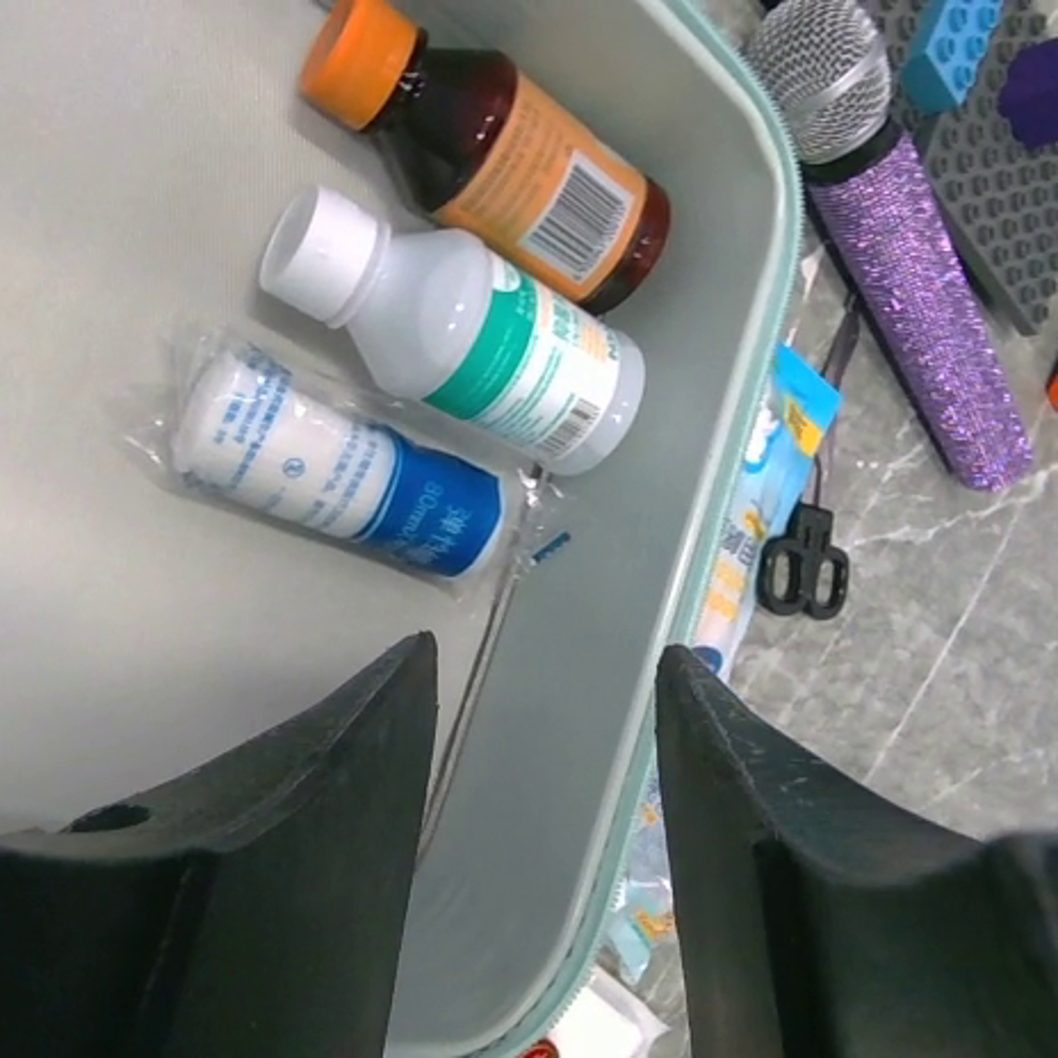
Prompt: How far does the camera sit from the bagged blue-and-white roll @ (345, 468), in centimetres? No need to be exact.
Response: About 22 cm

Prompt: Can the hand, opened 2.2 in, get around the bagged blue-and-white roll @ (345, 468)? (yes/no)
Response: Yes

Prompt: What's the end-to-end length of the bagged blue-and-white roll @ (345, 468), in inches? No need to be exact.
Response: About 3 in

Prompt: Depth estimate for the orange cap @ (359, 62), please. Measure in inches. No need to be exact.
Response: About 8 in

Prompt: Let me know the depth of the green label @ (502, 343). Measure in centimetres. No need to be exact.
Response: About 22 cm

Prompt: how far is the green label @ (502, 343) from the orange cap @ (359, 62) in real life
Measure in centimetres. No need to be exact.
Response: About 7 cm

